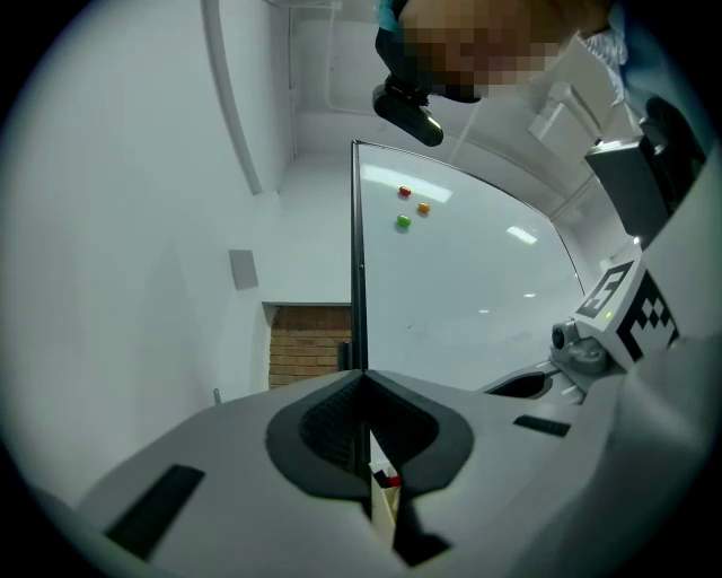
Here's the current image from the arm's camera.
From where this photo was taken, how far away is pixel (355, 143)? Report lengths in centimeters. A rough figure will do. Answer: Around 42 cm.
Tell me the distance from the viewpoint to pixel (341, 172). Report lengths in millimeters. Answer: 1411 mm, roughly.
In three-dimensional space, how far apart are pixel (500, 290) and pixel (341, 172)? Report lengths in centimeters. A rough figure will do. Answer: About 164 cm, straight-line.
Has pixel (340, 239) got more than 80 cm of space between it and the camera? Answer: Yes.
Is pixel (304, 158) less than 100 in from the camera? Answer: Yes.
